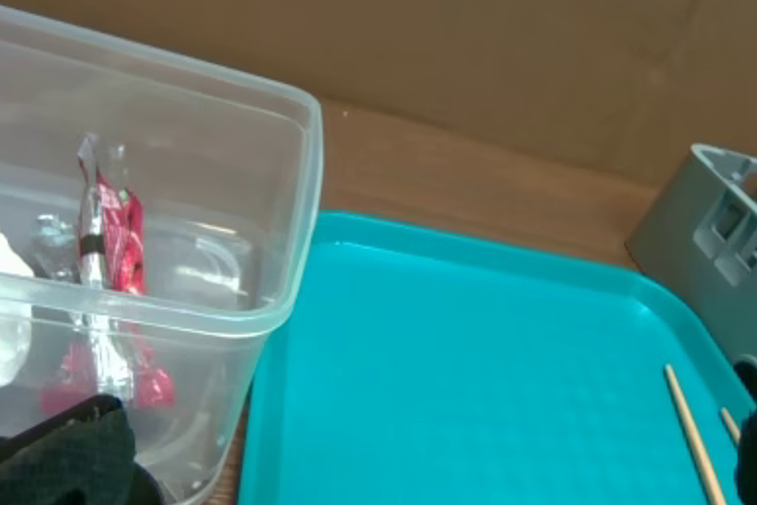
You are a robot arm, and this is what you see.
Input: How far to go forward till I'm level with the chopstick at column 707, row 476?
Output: 17.1 centimeters
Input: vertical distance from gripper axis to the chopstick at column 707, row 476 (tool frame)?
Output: Down 20.7 centimeters
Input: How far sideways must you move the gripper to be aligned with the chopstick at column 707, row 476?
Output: Right 14.5 centimeters
